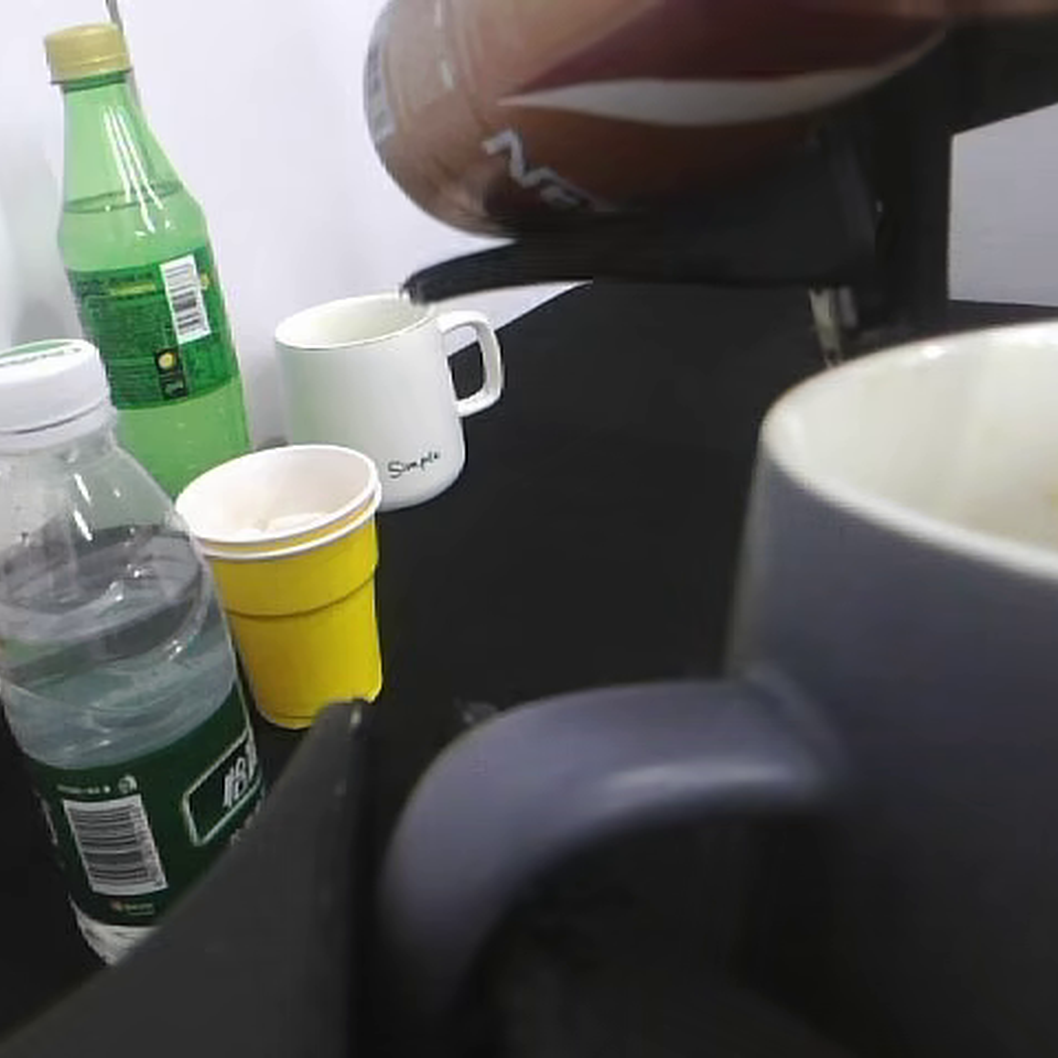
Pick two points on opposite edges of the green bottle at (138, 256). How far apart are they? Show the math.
True span ≈ 5.9 cm
Edges: (66, 277), (209, 237)
Apparent span = √((209 - 66)² + (277 - 237)²) = 148 px
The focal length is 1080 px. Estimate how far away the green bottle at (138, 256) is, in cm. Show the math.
Distance from the camera = focal length · true span / apparent span = 1080 · 5.9 / 148 = 43.1 cm
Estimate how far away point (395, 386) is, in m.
0.512
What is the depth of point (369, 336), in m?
0.569
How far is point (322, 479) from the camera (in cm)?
40.2
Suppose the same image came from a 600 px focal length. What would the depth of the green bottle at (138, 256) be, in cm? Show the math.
Distance from the camera = focal length · true span / apparent span = 600 · 5.9 / 148 = 23.9 cm
